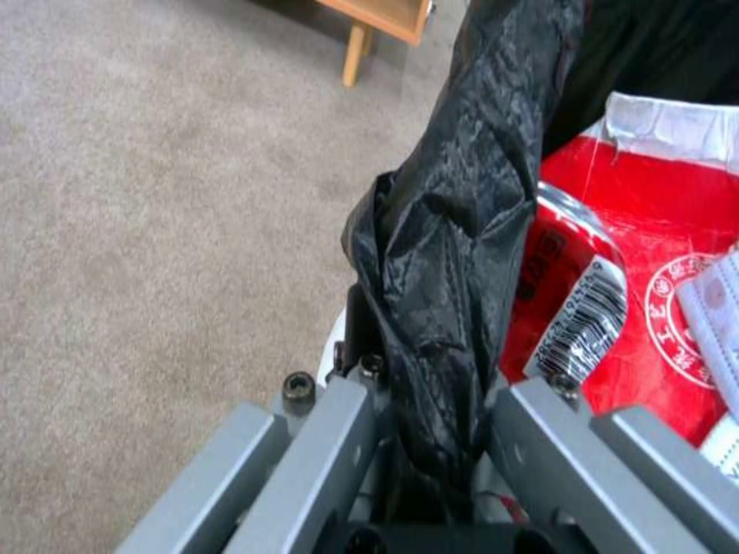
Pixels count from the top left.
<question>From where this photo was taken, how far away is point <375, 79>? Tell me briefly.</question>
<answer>1.072 m.</answer>
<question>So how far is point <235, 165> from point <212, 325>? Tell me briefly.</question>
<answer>~0.290 m</answer>
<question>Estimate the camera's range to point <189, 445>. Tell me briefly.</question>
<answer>Roughly 0.480 m from the viewpoint.</answer>
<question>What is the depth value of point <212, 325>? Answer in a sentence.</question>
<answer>It's about 0.569 m away.</answer>
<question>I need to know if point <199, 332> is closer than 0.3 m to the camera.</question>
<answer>No.</answer>
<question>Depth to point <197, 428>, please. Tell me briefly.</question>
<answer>0.493 m.</answer>
